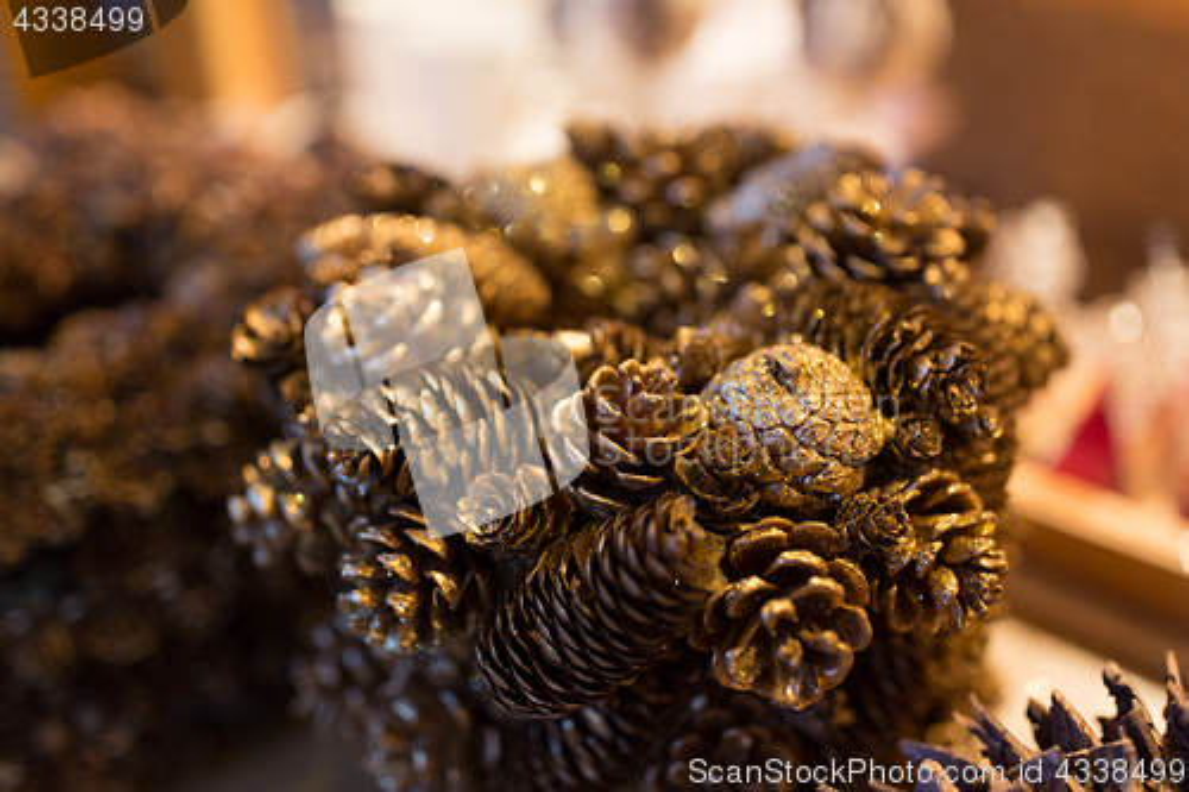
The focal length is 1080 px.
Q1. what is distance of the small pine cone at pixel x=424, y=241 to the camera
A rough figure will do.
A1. The small pine cone at pixel x=424, y=241 sits about 29 cm away.

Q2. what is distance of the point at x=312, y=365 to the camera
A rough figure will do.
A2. The point at x=312, y=365 sits about 26 cm away.

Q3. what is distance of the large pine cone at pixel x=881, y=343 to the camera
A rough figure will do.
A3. The large pine cone at pixel x=881, y=343 sits about 25 cm away.

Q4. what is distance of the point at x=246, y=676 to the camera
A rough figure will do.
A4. The point at x=246, y=676 sits about 40 cm away.

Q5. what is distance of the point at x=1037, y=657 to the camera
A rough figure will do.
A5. The point at x=1037, y=657 sits about 37 cm away.

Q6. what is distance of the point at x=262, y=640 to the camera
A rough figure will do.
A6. The point at x=262, y=640 sits about 41 cm away.

